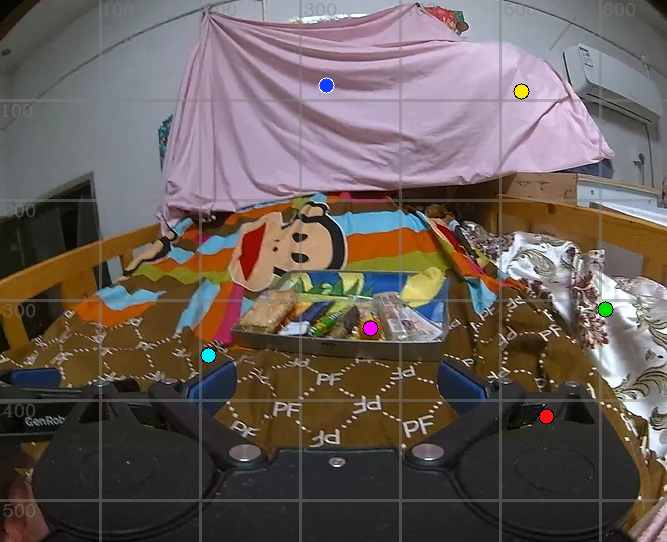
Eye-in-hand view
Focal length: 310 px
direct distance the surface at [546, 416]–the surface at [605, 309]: 15.3 inches
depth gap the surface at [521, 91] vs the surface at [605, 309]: 14.6 inches
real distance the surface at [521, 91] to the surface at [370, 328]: 33.5 inches
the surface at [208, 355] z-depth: 17.6 inches
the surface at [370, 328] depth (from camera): 17.8 inches
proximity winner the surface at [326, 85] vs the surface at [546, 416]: The surface at [546, 416]
